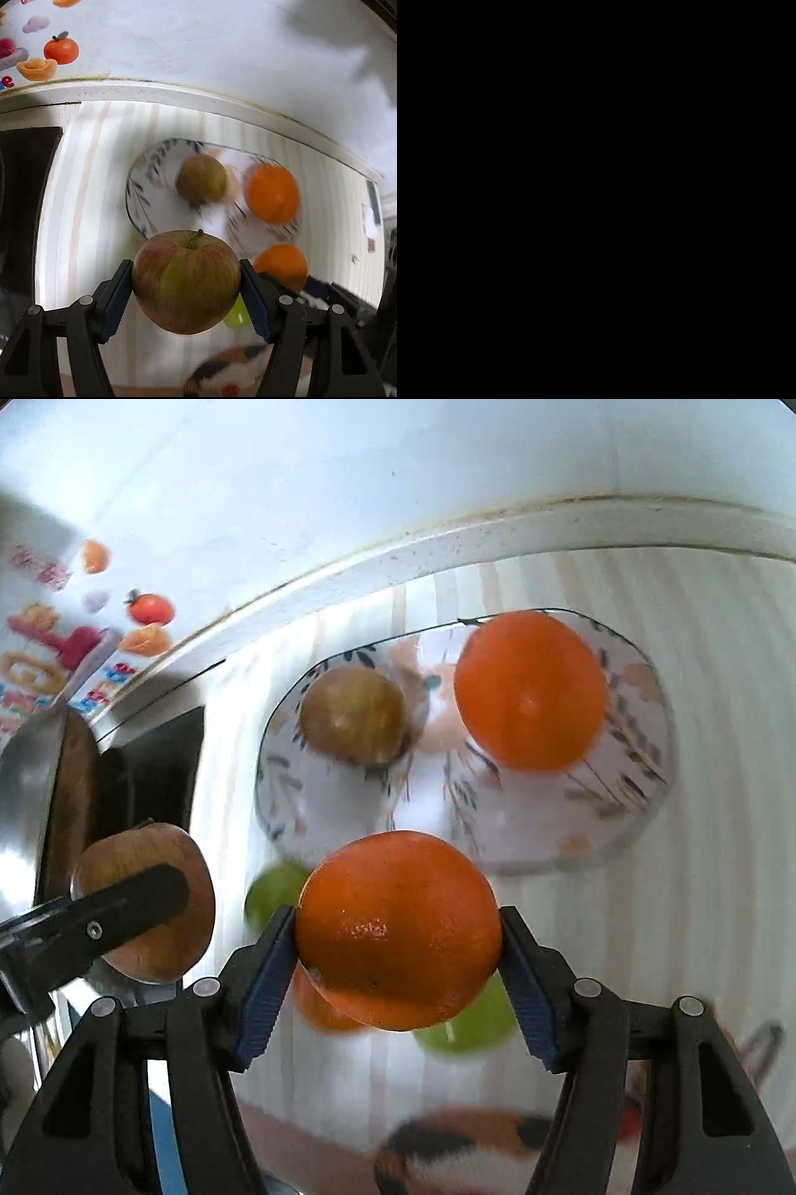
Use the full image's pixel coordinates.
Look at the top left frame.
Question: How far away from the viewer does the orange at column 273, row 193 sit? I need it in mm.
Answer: 223 mm

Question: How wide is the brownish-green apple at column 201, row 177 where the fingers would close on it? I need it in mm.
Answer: 63 mm

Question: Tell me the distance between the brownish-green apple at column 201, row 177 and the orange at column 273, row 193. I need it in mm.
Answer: 95 mm

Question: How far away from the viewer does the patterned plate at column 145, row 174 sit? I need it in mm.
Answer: 249 mm

